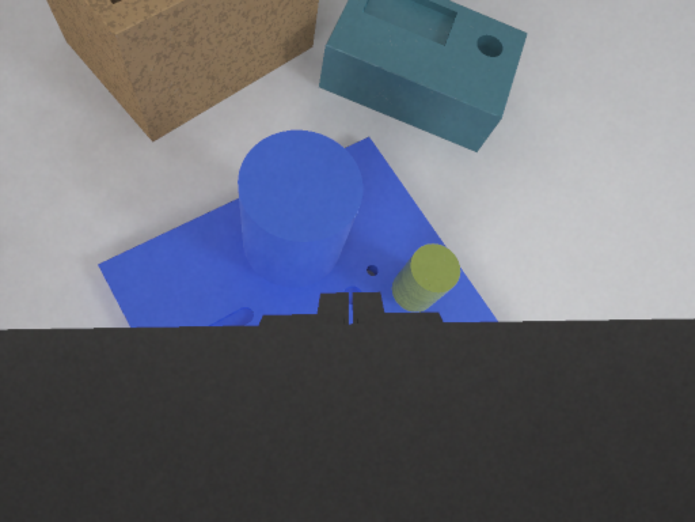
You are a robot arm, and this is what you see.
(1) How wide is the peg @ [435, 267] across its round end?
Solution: 2.2 cm
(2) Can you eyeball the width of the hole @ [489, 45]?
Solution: 1.5 cm
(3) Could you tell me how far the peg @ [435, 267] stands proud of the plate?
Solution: 3.4 cm
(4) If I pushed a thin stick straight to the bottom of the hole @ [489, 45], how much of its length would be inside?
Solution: 0.8 cm
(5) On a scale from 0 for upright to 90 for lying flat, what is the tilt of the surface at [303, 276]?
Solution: 0 degrees
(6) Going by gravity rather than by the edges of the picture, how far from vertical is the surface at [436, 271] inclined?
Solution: 90 degrees
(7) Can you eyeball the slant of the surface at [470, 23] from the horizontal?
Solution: 0 degrees
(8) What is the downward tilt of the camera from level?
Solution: 68 degrees
